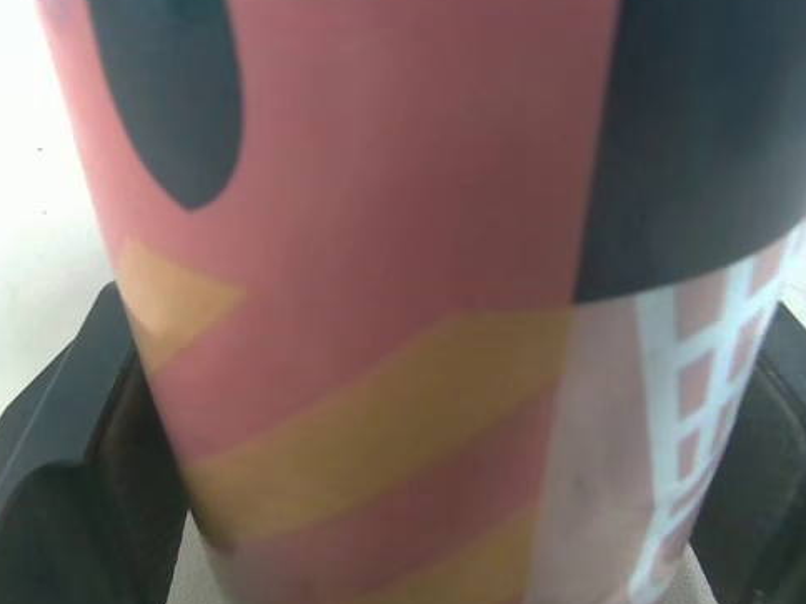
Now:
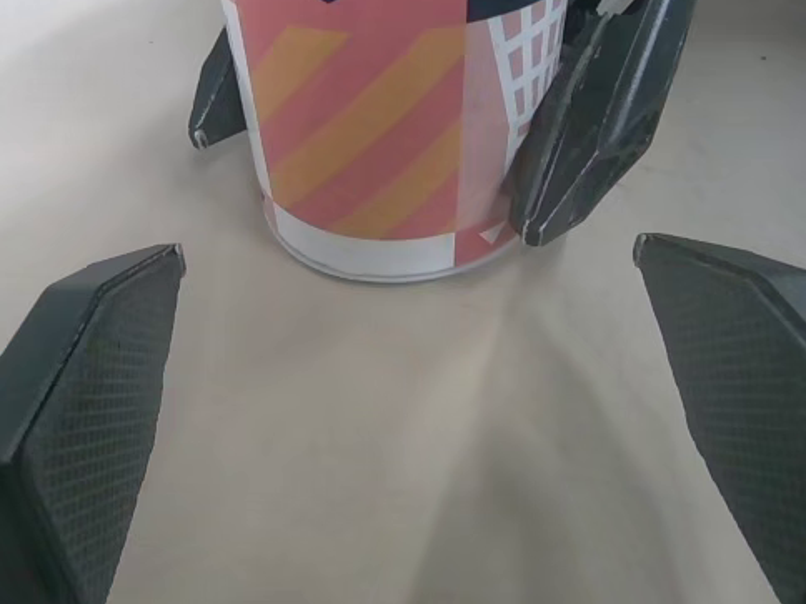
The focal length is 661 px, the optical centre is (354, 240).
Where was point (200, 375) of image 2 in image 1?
out of view
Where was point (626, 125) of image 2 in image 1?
moved
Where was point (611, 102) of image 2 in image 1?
moved
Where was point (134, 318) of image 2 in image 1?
on the gripper
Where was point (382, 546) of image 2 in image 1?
out of view
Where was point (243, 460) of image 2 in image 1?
out of view
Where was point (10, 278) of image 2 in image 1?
out of view
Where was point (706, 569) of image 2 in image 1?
out of view
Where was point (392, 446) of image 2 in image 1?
out of view
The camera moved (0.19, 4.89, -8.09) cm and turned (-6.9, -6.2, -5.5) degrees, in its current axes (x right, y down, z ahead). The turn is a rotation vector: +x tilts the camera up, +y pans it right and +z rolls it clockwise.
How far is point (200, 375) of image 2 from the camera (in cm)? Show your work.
In image 1: out of view, so can't triangulate
Estimated depth ≈ 12.0 cm
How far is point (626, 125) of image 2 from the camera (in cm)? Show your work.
In image 1: it moved, so can't triangulate
Estimated depth ≈ 11.7 cm
